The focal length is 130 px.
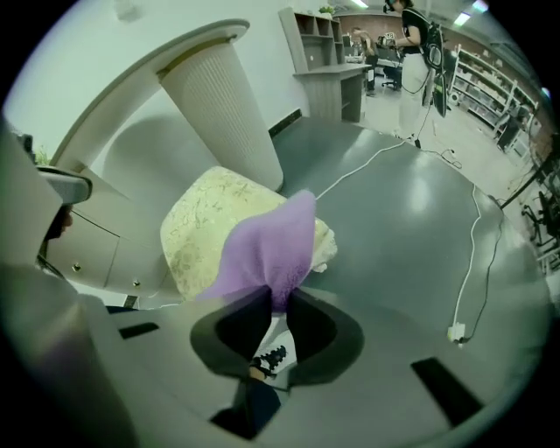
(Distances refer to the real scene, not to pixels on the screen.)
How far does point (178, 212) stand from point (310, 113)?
1527 mm

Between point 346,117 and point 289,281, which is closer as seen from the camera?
point 289,281

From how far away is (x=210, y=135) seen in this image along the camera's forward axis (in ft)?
1.35

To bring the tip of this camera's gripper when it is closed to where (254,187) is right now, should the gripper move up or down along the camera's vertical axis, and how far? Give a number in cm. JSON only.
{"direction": "up", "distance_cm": 11.5}

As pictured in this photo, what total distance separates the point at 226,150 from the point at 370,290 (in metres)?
0.81

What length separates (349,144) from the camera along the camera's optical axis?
801 millimetres

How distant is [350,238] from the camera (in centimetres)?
54.6

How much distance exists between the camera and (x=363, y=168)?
68.4cm

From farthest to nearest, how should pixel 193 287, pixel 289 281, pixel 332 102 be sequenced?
pixel 332 102
pixel 193 287
pixel 289 281

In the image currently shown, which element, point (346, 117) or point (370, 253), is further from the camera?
point (346, 117)

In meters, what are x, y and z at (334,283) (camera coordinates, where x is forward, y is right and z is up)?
(0.487, 0.222, -0.252)

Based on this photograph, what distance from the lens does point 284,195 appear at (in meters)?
0.76

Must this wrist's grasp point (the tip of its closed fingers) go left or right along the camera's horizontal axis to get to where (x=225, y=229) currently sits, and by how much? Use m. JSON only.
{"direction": "left", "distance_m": 0.081}

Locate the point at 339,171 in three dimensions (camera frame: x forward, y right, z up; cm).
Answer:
(72.2, 35.2, 29.9)

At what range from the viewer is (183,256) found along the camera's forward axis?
0.21m

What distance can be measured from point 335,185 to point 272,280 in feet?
2.32

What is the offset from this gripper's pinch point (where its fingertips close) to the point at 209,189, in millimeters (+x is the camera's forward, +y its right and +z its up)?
(160, -148, 125)

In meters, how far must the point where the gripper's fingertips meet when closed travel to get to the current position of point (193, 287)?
0.16

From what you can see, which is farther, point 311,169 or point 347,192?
point 311,169

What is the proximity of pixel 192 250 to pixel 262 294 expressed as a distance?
0.18 meters

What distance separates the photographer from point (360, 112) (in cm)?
120.5

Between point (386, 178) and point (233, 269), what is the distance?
0.87m

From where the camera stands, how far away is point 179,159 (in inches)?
26.23

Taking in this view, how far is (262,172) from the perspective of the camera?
61.8 centimetres

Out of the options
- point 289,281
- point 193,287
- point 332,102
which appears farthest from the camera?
point 332,102

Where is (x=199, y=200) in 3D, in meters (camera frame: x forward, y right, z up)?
(0.259, -0.173, 0.046)

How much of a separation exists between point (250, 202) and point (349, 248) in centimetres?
49.4
